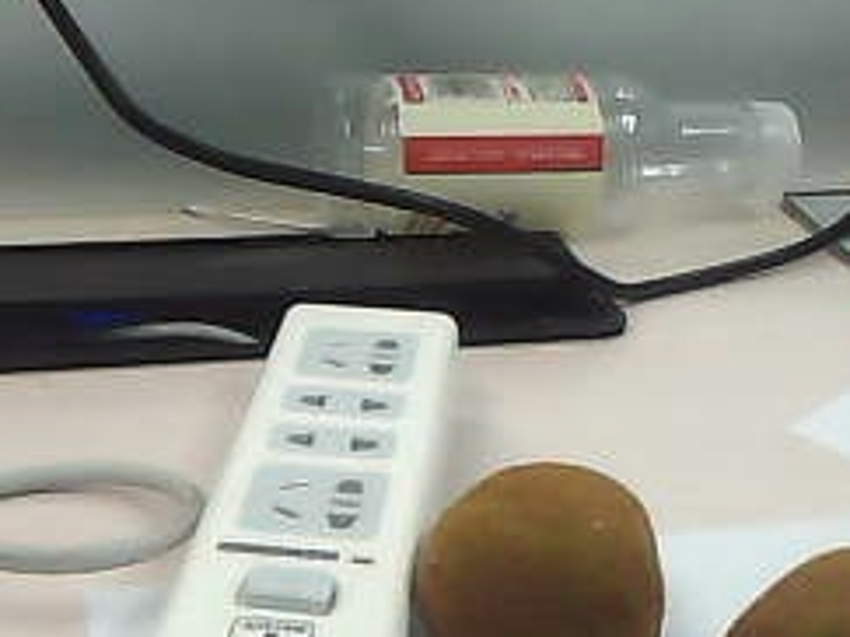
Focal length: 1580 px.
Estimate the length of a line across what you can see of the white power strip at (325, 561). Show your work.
Physical size: about 5.3 cm
Endpoints: (193, 543), (407, 573)
Apparent size = sqrt((407 - 193)^2 + (573 - 543)^2) = 216 px
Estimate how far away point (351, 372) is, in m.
0.466
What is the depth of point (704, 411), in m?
0.530
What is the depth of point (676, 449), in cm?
50.5
